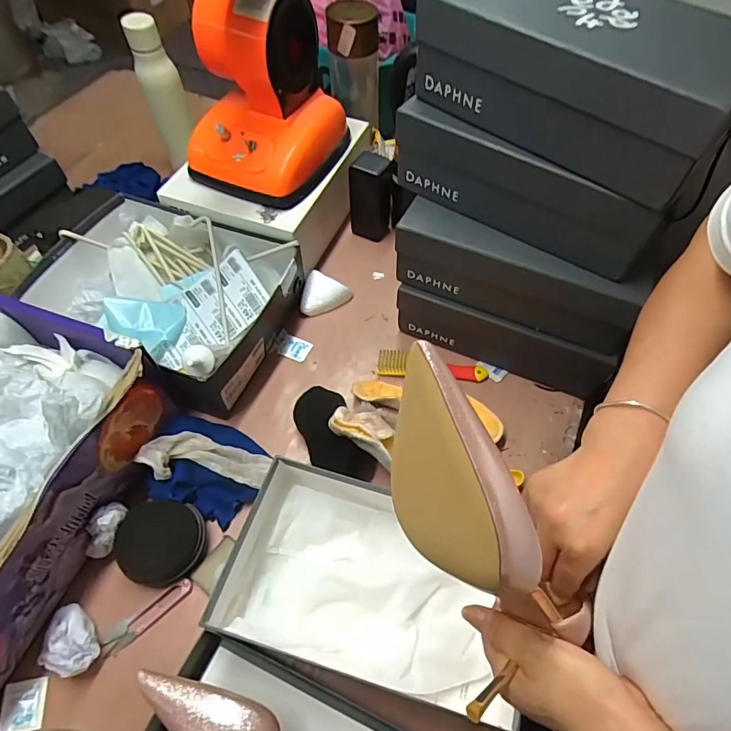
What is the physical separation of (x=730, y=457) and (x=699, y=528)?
0.038 meters

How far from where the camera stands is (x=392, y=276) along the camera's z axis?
76.7cm

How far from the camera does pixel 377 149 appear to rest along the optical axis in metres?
0.841

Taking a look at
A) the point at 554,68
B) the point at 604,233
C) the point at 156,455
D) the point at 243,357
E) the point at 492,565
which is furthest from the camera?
the point at 243,357

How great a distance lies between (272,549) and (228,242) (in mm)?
453

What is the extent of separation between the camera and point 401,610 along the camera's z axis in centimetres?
46.1

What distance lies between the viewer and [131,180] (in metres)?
0.846

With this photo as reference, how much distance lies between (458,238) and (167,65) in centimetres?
55.8

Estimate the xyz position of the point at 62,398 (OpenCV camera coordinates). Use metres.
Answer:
(-0.281, 0.033, 0.446)

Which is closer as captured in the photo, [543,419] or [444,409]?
[444,409]

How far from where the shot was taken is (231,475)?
0.547 meters

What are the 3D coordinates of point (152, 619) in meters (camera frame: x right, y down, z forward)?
(-0.229, 0.276, 0.492)

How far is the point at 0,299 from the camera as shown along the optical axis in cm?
54.9

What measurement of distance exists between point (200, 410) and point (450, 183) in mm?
430

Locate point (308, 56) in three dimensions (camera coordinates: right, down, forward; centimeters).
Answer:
(-8.2, -46.0, 72.7)

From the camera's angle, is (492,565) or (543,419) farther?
(543,419)

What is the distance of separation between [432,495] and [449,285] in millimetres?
392

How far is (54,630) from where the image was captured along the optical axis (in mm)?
472

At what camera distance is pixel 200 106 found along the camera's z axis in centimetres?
105.6

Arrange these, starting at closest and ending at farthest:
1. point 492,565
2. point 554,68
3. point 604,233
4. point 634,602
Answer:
point 492,565 → point 634,602 → point 554,68 → point 604,233

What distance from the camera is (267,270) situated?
2.370 ft

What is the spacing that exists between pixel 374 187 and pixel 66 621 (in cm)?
67.8
